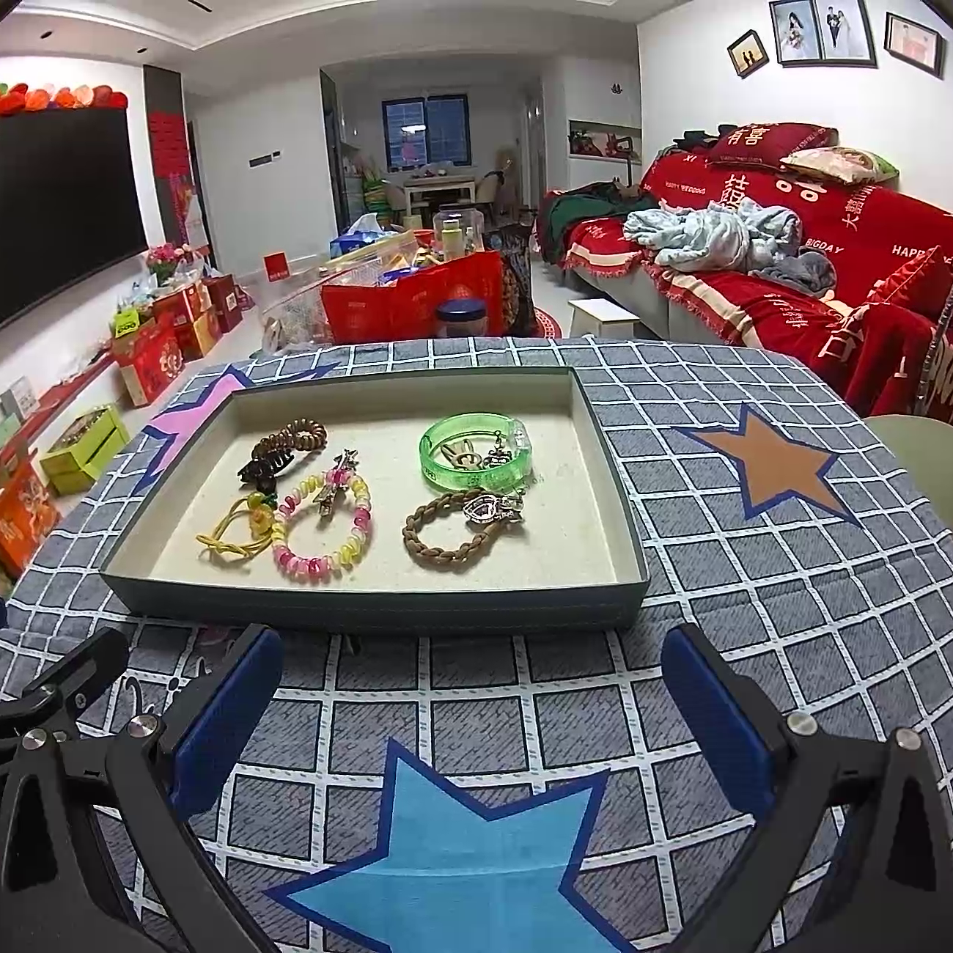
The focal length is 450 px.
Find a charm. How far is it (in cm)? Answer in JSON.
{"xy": [488, 507], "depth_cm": 25.1}
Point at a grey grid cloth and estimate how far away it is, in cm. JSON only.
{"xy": [488, 703], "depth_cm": 17.6}
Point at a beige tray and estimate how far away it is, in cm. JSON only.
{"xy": [569, 567], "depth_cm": 22.6}
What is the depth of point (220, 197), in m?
3.306
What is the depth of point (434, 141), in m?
4.437
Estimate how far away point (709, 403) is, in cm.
35.2
